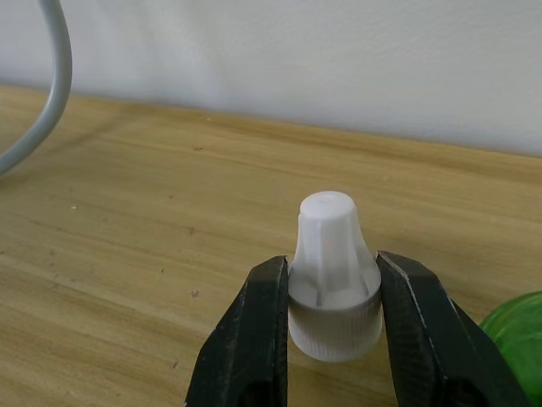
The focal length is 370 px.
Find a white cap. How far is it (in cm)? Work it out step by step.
Position in the image: (334, 274)
Opposite edges: (335, 192), (335, 361)
Size in the image = 361 - 192 = 169 px
True size ~ 4.3 cm
Distance = focal length * true size / size in the image = 370 * 4.3 / 169 = 9.4 cm
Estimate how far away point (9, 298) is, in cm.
12.8
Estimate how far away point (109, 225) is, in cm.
14.7
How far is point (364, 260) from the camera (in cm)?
9.1
